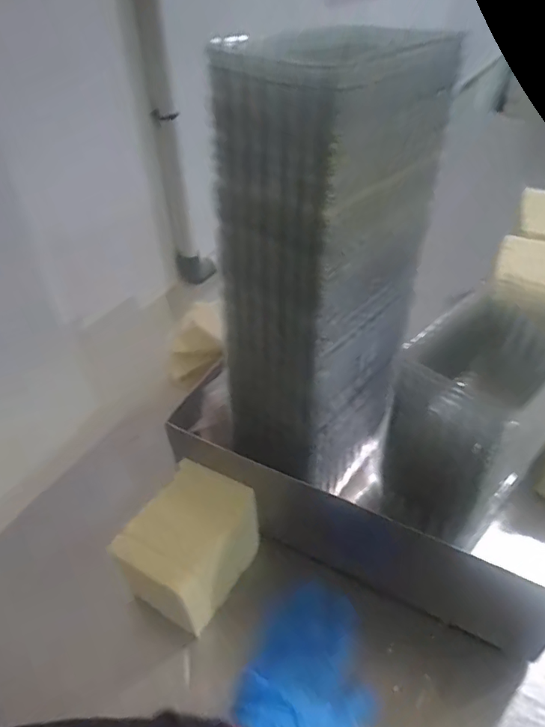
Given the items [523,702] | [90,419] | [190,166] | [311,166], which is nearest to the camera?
[311,166]

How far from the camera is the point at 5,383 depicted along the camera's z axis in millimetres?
648

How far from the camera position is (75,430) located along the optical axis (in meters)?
0.78

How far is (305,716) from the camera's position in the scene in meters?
0.45

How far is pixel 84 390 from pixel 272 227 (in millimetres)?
490

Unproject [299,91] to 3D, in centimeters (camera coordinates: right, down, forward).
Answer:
(1.6, -16.1, 29.5)

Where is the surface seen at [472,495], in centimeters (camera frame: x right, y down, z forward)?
(19.1, 12.6, 47.6)

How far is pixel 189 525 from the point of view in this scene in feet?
1.69

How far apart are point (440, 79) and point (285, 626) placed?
510 mm

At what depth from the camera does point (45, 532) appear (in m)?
0.63

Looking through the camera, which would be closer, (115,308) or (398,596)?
(398,596)

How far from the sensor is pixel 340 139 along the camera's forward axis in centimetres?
31.6

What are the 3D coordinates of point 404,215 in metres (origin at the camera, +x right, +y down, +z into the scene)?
(0.111, -0.125, 0.420)

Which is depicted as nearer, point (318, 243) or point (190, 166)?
point (318, 243)

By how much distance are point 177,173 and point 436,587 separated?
2.553 ft

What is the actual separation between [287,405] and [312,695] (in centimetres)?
26.7

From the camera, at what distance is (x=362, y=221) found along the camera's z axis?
375 mm

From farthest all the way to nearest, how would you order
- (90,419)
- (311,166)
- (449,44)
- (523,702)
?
(90,419)
(523,702)
(449,44)
(311,166)

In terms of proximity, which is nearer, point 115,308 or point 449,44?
point 449,44

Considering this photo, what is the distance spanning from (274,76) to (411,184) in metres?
0.16

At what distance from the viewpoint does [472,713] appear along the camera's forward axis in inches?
18.25

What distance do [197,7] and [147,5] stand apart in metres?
0.07

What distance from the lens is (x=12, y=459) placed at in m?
0.76
